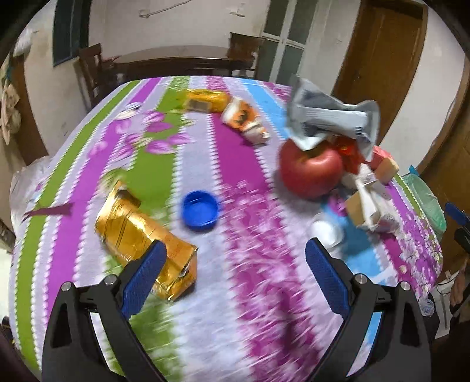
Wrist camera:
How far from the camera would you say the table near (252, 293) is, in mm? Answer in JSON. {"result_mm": 126}
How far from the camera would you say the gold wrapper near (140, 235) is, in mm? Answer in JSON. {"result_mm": 114}
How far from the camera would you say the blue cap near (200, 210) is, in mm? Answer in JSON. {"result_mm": 168}
